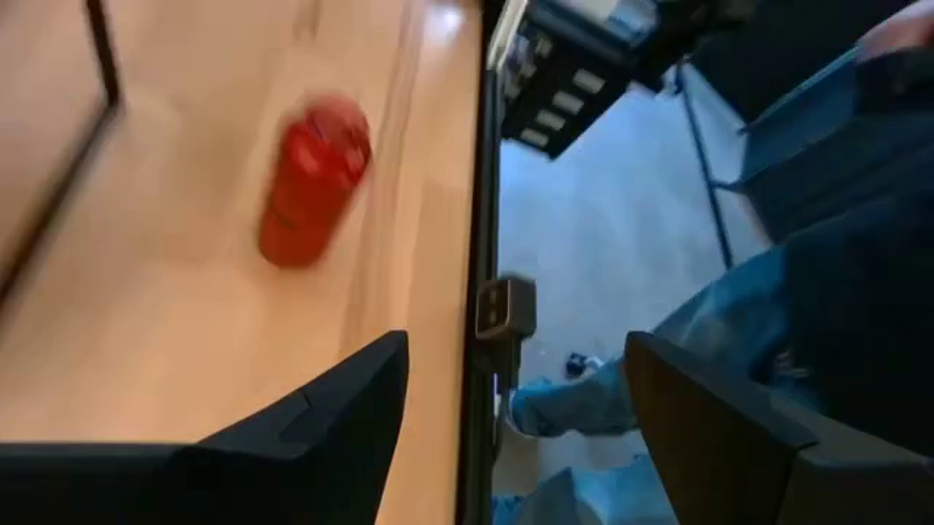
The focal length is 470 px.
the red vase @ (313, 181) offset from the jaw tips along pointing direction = 16.2 centimeters
